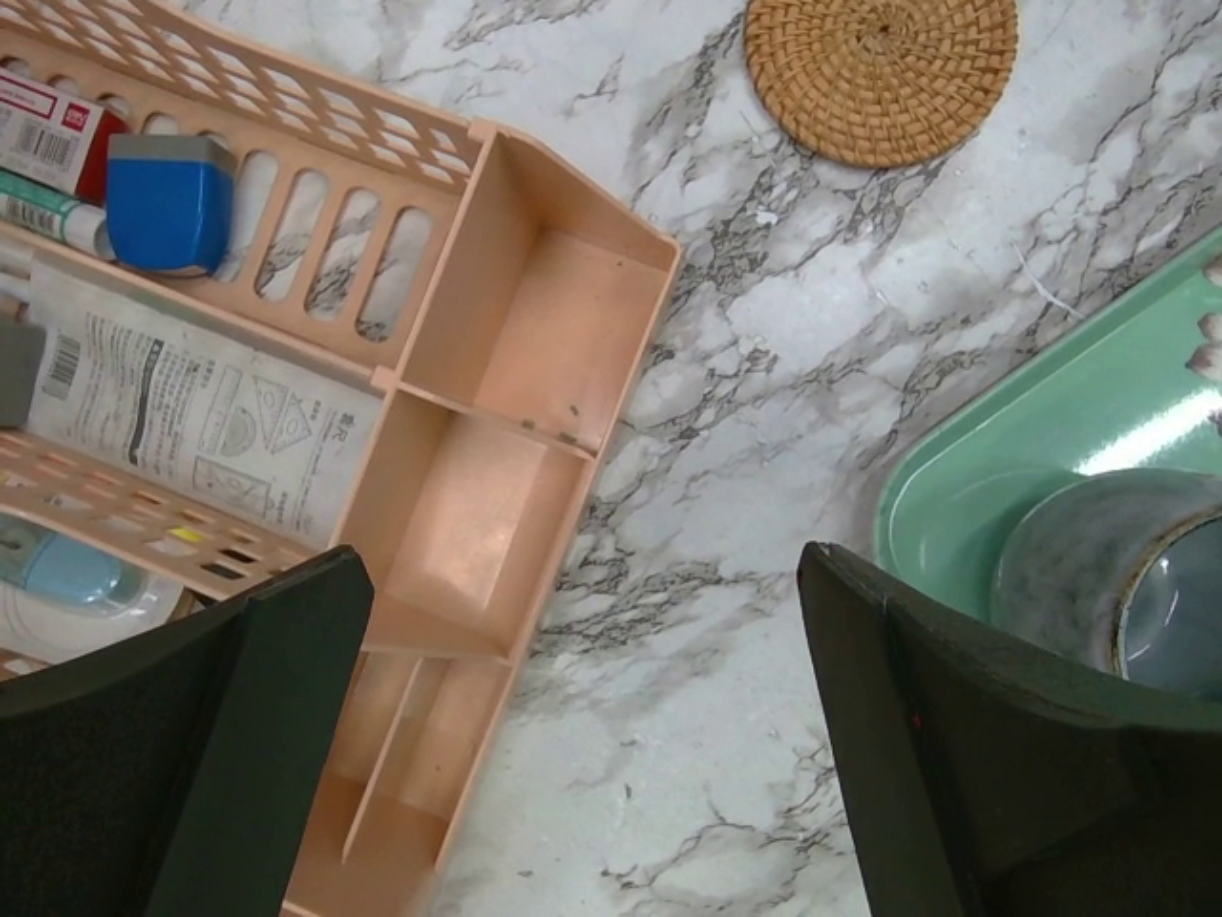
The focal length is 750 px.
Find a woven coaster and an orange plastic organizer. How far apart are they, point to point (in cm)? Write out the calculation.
Woven coaster: pixel (871, 81), depth ≈ 29.8 cm
Orange plastic organizer: pixel (503, 371), depth ≈ 30.8 cm
Offset across the image ≈ 18.9 cm
Depth offset = 30.8 - 29.8 = 1.0 cm
Distance = √(offset across the image² + depth offset²) = √(18.9² + 1.0²) = 18.9 cm
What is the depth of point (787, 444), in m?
0.304
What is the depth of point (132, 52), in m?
0.283
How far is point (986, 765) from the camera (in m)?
0.077
